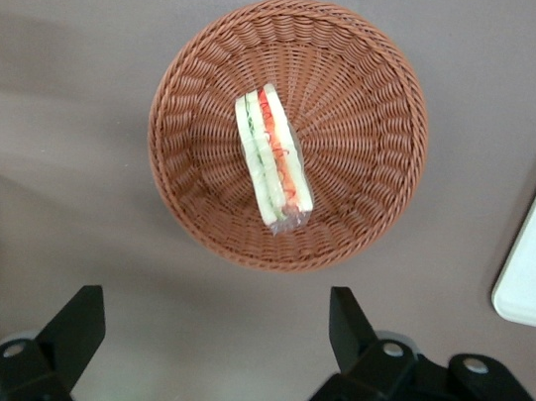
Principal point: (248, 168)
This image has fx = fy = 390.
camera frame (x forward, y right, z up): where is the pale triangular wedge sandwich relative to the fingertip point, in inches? (8.1, 1.4, 2.5)
